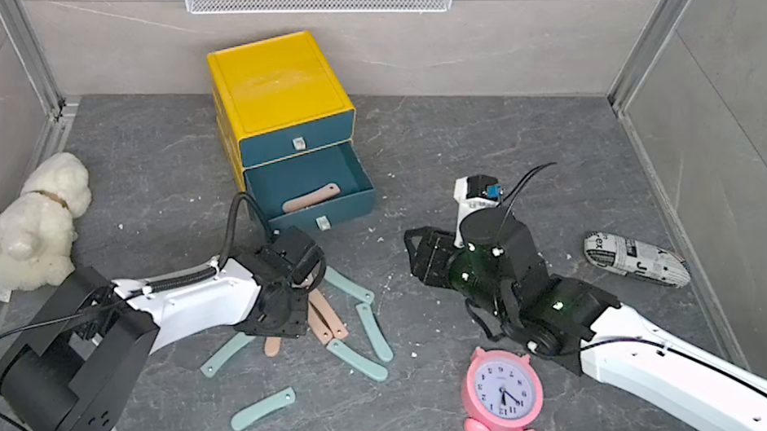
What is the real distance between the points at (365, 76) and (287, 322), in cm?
57.3
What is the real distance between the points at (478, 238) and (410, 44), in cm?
64.4
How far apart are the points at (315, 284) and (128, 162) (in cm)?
51.5
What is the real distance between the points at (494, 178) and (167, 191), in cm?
60.2
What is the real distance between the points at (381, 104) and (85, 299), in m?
0.838
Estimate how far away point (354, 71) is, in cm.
123.4
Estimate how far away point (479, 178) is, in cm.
72.7
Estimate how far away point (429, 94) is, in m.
1.249
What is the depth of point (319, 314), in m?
0.929
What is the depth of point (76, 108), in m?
1.233
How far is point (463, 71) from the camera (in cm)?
121.9
